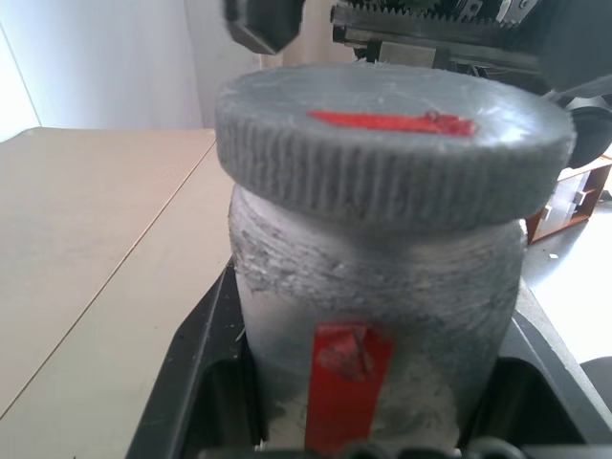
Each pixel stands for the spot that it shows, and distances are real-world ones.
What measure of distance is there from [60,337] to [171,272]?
10.0cm

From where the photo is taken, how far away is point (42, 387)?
245mm

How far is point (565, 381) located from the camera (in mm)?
57

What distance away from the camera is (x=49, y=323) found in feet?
0.95

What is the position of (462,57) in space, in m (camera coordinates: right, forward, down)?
(0.044, 0.106, -0.049)

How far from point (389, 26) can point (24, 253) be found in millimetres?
403

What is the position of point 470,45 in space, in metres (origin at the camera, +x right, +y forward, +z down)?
(0.045, 0.103, -0.051)

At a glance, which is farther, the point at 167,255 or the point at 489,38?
the point at 167,255

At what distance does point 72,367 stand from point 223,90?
10.79 inches

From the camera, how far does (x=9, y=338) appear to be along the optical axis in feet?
0.91

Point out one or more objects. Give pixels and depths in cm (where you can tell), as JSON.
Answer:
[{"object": "lid", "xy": [392, 143], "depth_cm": 4.9}, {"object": "jar", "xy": [378, 315]}]

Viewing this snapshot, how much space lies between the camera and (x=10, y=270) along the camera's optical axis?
1.128ft

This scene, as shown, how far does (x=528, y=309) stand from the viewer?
299mm

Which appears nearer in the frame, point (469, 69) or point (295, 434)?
point (295, 434)

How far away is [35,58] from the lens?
75.7 centimetres

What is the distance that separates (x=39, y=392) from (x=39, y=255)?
169 millimetres

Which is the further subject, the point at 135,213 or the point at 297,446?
the point at 135,213

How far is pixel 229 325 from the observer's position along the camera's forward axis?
0.210 feet
